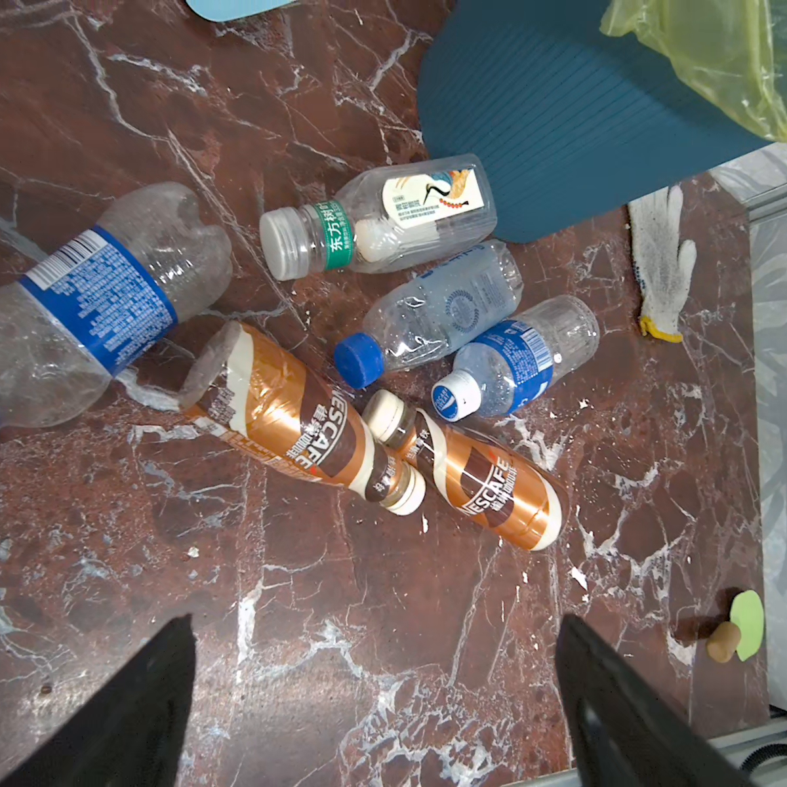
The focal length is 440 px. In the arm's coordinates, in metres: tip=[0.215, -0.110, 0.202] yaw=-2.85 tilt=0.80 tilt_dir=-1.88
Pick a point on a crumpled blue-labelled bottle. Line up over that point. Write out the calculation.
Crumpled blue-labelled bottle: pixel (67, 320)
Where the gripper would land: (203, 537)
Offset right in the picture ≈ -0.072 m
Offset up in the picture ≈ 0.096 m
Picture right, in the arm's axes = (cos(yaw), sin(yaw)) = (cos(-2.85), sin(-2.85)) = (-0.958, -0.287)
Picture up, in the arm's axes = (-sin(yaw), cos(yaw)) = (0.287, -0.958)
Move = offset right · picture right + offset up · picture up = -0.072 · (-0.958, -0.287) + 0.096 · (0.287, -0.958) = (0.097, -0.071) m
Target = tip + move = (0.215, -0.110) + (0.097, -0.071) = (0.312, -0.181) m
Length of the move = √(0.097² + (-0.071)²) = 0.120 m
Lined up already (within 0.02 m)? 0.120 ≥ 0.02, so no
